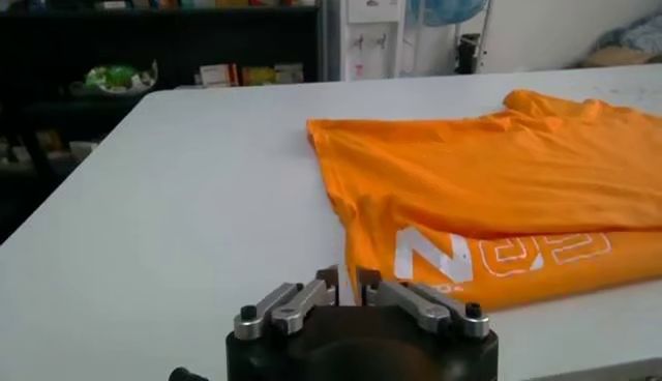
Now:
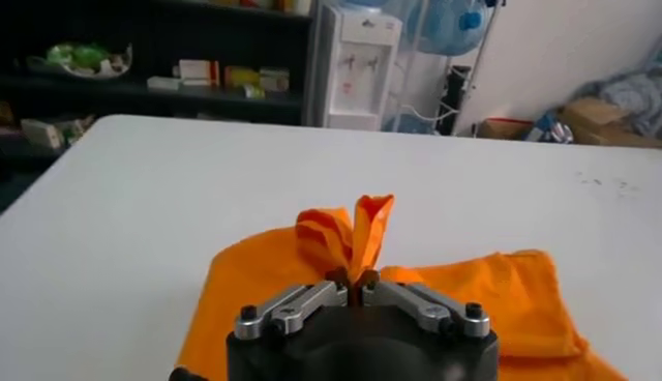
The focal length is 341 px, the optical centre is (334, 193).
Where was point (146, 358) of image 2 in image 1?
[222, 228]
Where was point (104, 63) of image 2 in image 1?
[135, 78]
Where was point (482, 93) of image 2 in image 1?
[495, 58]
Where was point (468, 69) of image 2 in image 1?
[477, 36]
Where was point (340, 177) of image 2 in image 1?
[363, 111]
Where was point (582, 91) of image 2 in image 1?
[601, 42]
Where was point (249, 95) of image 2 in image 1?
hidden
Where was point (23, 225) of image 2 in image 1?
[106, 163]
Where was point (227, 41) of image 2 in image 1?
[241, 44]
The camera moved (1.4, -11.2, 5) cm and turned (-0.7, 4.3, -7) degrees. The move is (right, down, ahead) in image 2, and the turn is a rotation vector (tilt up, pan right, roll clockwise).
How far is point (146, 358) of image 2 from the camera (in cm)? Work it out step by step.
In image 1: (222, 228)
Lens distortion: small
Corrected for the turn = (222, 228) rotated by (0.7, -4.3, 7) degrees = (190, 209)
Disparity in y = 209 − 358 = -149 px
Pixels from centre = 209 − 193 = 16 px
Depth = (focal length × move down − pixels from centre × move ahead) ÷ disparity = (341 × (-11.2) − 16 × 5) ÷ (-149) = (-3819.2 − 80) ÷ (-149) = -3899.2 ÷ (-149) = 26.2 cm
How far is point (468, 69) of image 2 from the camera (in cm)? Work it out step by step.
In image 1: (477, 36)
Lens distortion: small
Corrected for the turn = (477, 36) rotated by (0.7, -4.3, 7) degrees = (466, 52)
Disparity in y = 52 − 69 = -17 px
Pixels from centre = 52 − 193 = -141 px
Depth = (focal length × move down − pixels from centre × move ahead) ÷ disparity = (341 × (-11.2) − (-141) × 5) ÷ (-17) = (-3819.2 − (-705)) ÷ (-17) = -3114.2 ÷ (-17) = 183.2 cm
